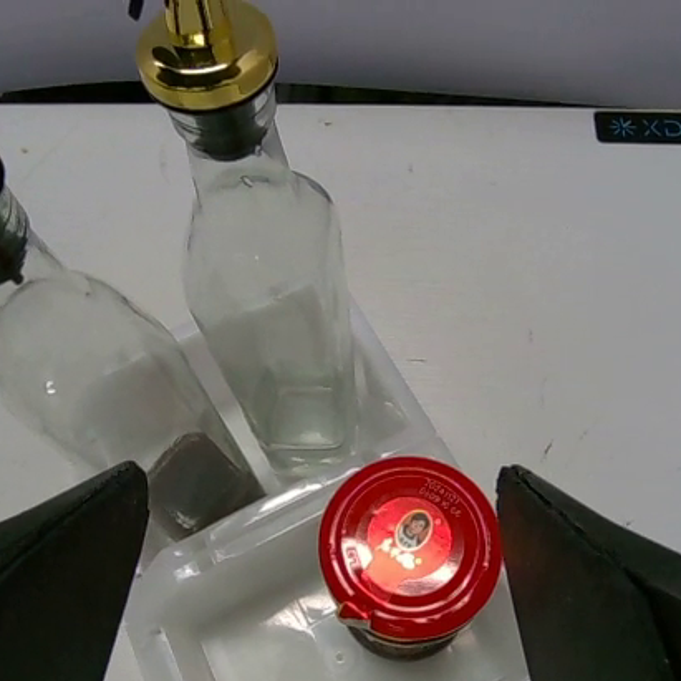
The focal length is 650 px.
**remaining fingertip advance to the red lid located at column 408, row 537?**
I'd say 2.8 centimeters.

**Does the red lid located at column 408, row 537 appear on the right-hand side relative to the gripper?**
Yes

